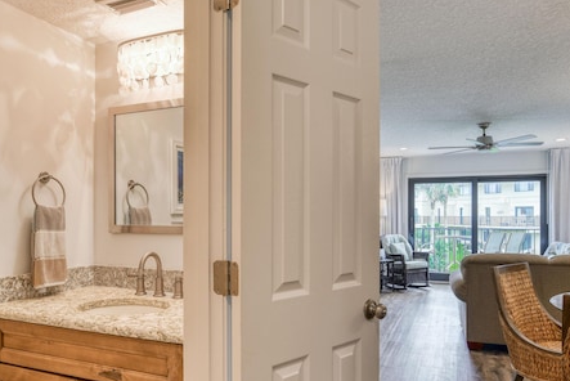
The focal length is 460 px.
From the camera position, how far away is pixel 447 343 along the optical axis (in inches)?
173

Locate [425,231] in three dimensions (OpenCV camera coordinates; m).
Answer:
(2.69, 0.79, 8.75)

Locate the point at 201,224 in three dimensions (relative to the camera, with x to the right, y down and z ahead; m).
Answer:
(-0.23, 0.09, 1.23)

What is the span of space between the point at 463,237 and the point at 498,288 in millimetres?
6026

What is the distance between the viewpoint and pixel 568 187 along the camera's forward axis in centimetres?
763

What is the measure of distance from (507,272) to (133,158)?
95.0 inches

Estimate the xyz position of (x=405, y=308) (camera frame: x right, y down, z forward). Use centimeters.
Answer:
(162, 158, 606)

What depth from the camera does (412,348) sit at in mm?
4196

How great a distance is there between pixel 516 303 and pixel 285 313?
225 cm

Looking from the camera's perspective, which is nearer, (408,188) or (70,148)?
(70,148)

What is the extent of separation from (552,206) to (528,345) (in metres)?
6.18

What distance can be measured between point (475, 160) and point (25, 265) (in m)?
7.85

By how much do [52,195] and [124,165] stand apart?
14.8 inches

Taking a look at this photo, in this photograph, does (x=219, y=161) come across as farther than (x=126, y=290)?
No

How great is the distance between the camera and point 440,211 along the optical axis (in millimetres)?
8669

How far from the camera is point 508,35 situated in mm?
2961

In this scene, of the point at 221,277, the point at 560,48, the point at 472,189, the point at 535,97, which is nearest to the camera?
the point at 221,277

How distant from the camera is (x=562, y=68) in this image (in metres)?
3.61

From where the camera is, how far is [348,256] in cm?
148

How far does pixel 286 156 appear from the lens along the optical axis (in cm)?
129

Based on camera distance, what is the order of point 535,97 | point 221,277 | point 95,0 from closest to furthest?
point 221,277 < point 95,0 < point 535,97

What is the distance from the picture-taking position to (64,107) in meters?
2.32

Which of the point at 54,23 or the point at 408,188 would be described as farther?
the point at 408,188
